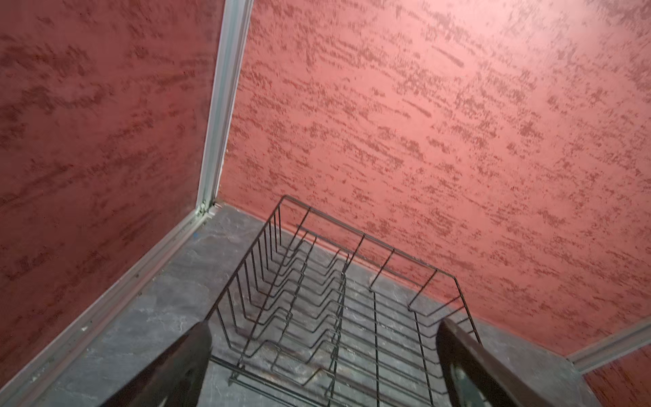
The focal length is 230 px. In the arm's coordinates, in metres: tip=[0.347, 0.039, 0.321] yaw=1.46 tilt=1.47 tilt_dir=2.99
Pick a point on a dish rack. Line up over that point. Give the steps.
Dish rack: pixel (329, 311)
Where the gripper would land: below the image
Gap right in the image: about 0.149 m
Gap up in the image: about 0.231 m
Image right, in the arm's axes = (cos(yaw), sin(yaw)) = (cos(1.46), sin(1.46)) = (0.111, 0.994)
Image up, in the arm's axes = (-sin(yaw), cos(yaw)) = (-0.994, 0.111)
Move = gap right * image right + gap up * image up = 0.149 * (0.111, 0.994) + 0.231 * (-0.994, 0.111) = (-0.213, 0.174) m
Target = tip + move = (0.347, 0.039) + (-0.213, 0.174) = (0.134, 0.213) m
Distance to move = sqrt((-0.213)^2 + 0.174^2) = 0.275 m
Already lined up (within 0.02 m)? 0.275 >= 0.02, so no
